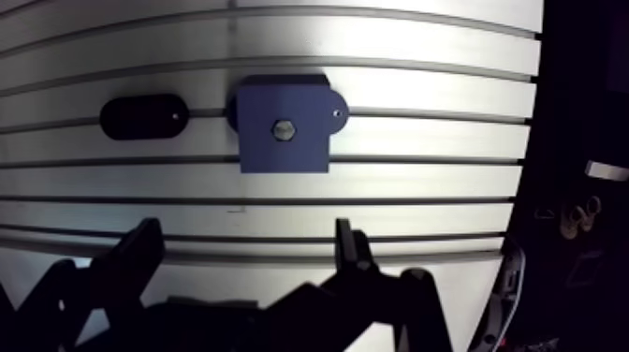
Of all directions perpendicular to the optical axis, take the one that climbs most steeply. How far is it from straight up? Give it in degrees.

66

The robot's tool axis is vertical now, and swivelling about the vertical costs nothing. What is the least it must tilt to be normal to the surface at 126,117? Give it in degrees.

13

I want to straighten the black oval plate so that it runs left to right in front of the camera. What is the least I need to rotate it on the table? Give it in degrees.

1

